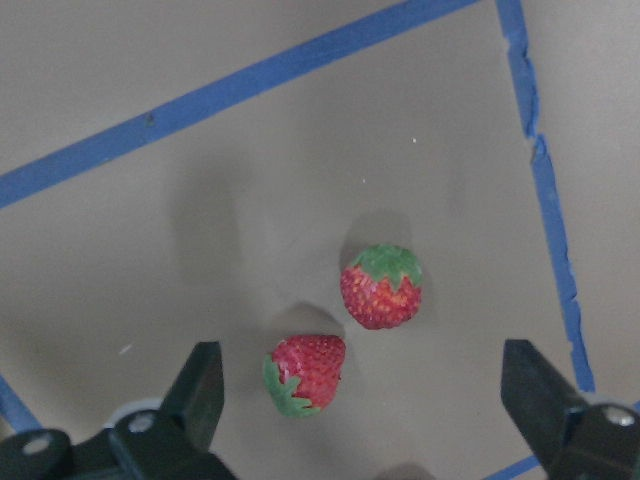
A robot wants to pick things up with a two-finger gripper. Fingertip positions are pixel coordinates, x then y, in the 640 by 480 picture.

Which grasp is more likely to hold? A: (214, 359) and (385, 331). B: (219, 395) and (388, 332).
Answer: B

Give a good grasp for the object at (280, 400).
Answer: [[237, 340], [354, 379]]

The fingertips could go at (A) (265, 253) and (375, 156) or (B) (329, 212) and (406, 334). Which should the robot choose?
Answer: B

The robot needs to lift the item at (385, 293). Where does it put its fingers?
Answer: [[320, 316], [427, 232]]

